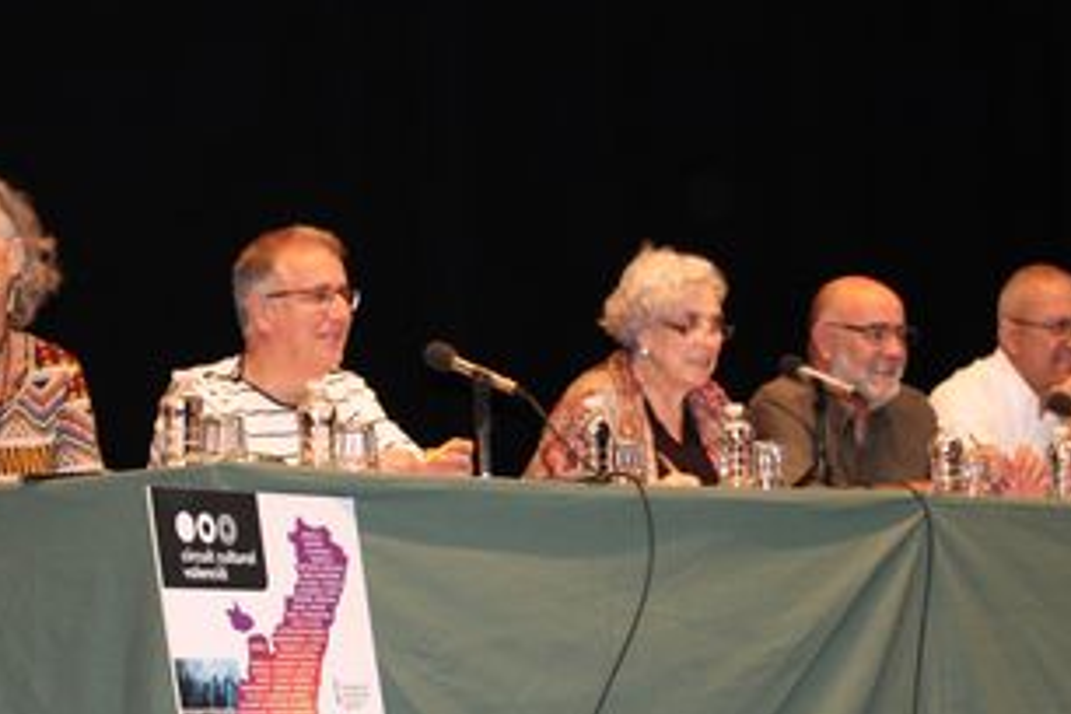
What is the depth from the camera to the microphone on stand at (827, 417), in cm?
565.6
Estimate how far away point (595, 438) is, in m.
4.691
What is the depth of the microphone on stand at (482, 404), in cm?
438.5
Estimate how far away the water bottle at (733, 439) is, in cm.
491.4
